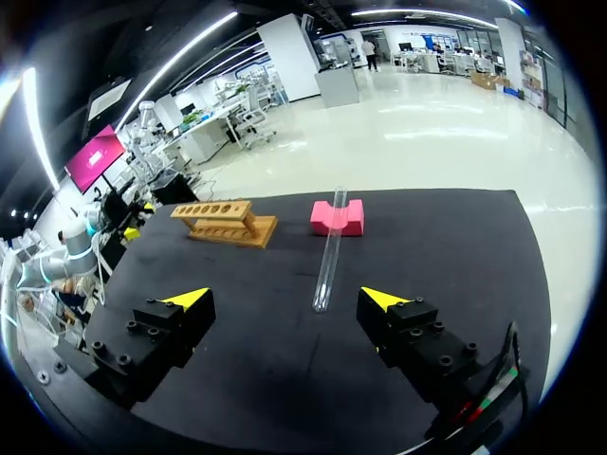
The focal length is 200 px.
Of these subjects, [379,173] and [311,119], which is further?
[311,119]

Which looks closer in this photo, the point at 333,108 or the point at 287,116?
the point at 333,108

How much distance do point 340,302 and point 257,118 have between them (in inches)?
128.32

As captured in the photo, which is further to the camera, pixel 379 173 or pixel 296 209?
pixel 379 173

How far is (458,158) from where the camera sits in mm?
1377

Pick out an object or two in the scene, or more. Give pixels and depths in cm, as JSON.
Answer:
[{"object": "tube", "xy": [329, 254], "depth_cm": 29.7}]

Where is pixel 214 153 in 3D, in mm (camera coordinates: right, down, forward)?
(-1538, -1365, 3669)

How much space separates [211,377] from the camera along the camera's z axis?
8.17 inches

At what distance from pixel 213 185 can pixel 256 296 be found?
258.7cm

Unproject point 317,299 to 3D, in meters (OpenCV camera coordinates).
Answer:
(0.035, 0.105, 0.254)

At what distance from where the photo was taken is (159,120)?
15.822ft

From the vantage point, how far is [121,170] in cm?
256.2

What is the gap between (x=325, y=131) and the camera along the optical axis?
8.548ft

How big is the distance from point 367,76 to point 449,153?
13.912ft

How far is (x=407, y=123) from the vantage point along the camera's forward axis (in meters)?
2.07

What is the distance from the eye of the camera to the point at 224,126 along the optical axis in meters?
3.59

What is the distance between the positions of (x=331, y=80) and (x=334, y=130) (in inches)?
51.14

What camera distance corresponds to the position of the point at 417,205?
0.976 ft
